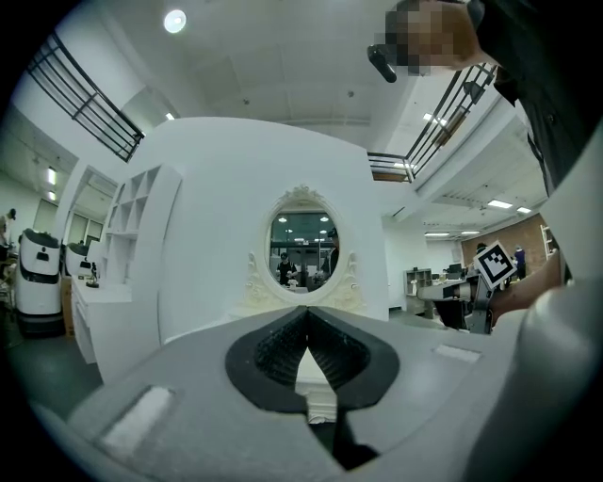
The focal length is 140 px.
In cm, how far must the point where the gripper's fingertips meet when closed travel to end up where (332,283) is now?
67.1

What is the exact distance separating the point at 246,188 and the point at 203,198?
406 mm

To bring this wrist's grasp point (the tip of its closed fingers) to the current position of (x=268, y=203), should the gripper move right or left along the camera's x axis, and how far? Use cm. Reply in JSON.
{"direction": "left", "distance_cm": 24.1}

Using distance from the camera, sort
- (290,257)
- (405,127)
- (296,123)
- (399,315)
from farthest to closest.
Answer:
(296,123)
(405,127)
(399,315)
(290,257)

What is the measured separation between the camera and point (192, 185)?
1.05 meters

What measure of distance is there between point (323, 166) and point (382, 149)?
5459 mm

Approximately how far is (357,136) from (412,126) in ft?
6.73

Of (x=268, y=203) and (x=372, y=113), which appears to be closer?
(x=268, y=203)

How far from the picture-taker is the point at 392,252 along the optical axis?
3726mm

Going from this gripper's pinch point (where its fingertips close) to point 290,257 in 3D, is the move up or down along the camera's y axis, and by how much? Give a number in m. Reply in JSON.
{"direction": "down", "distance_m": 0.072}

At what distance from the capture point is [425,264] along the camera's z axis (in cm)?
348.7

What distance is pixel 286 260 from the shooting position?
837 millimetres

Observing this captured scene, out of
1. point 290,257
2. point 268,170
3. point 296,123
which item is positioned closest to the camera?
point 290,257

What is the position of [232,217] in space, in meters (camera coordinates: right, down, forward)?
(-0.492, -0.129, 0.919)

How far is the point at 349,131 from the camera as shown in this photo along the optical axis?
4.50 m

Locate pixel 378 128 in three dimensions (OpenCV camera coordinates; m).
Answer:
(2.664, -3.851, 3.976)

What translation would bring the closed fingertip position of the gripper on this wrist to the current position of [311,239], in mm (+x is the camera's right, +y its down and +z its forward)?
(41, -35, 748)

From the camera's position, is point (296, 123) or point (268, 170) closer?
point (268, 170)

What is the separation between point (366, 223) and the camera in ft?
2.69

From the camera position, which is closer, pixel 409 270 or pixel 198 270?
pixel 198 270

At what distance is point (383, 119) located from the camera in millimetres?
3517

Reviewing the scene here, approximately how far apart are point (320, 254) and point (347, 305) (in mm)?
321

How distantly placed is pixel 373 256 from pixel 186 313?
1.33 m

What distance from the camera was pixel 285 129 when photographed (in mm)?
1103

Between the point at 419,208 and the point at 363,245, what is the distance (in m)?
2.87

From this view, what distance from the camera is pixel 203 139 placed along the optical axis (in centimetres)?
123.5

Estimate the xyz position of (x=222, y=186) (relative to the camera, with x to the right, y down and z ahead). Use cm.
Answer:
(-63.6, -39.4, 100.3)
